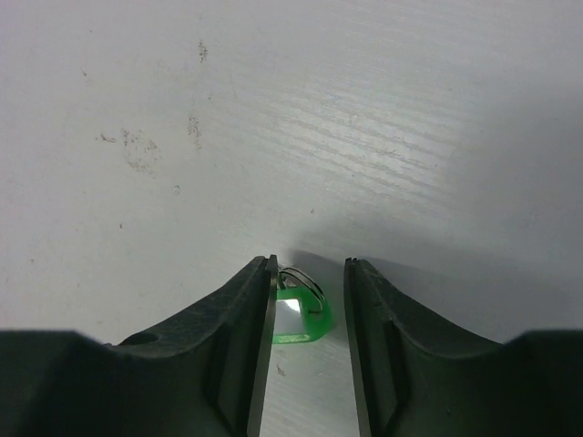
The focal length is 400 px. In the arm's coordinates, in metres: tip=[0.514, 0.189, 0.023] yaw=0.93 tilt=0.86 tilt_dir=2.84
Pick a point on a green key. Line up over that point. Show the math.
Green key: at (306, 314)
Going straight down, the gripper lands at: (318, 262)
Offset right in the image: about -0.001 m
Offset up in the image: about -0.020 m
Image right, in the arm's axes = (cos(yaw), sin(yaw)) = (cos(0.93), sin(0.93)) = (0.598, 0.802)
Image up, in the arm's axes = (-sin(yaw), cos(yaw)) = (-0.802, 0.598)
Move = offset right * image right + offset up * image up = -0.001 * (0.598, 0.802) + (-0.020) * (-0.802, 0.598) = (0.015, -0.013) m
New position = tip + move = (0.514, 0.189) + (0.015, -0.013) = (0.529, 0.176) m
Length of the move = sqrt(0.015^2 + (-0.013)^2) = 0.01985 m
Lined up already (within 0.02 m)? 0.01985 < 0.02, so yes
